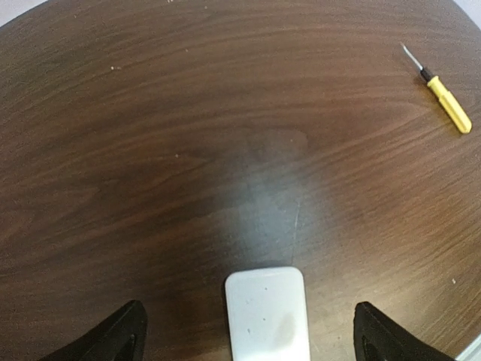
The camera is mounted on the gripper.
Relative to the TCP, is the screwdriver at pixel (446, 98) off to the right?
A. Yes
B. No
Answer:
A.
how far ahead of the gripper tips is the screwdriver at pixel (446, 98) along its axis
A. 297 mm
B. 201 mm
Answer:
B.
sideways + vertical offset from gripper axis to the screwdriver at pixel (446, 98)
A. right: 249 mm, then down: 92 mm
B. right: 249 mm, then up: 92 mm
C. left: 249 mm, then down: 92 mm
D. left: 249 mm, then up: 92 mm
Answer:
B.
